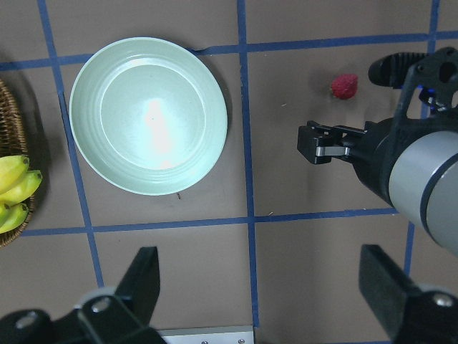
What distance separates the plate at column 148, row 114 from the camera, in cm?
The depth is 43.5 cm.
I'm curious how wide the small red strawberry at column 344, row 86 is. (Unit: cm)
That'd be about 3.1 cm.
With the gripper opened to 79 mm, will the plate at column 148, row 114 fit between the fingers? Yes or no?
No.
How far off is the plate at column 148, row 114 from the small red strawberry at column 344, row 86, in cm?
Just about 25.0 cm.
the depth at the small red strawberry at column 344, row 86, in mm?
Around 410 mm.
